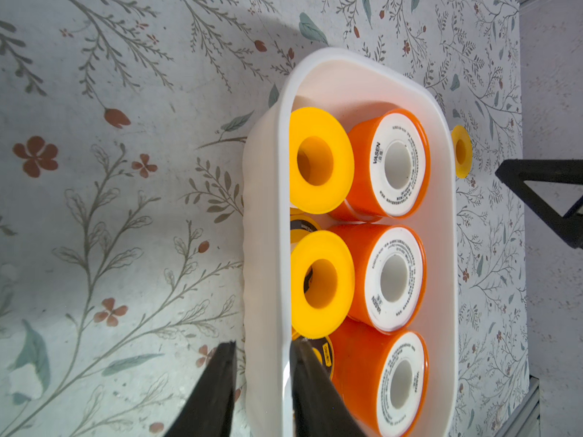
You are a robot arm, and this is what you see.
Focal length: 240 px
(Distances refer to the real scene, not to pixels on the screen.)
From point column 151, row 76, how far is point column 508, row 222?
roughly 0.589 m
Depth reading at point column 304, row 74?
roughly 0.121 m
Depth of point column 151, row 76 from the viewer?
roughly 0.132 m
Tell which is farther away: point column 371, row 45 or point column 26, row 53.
point column 371, row 45
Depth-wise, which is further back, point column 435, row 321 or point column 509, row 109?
point column 509, row 109
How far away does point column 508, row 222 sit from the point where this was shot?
roughly 0.480 m
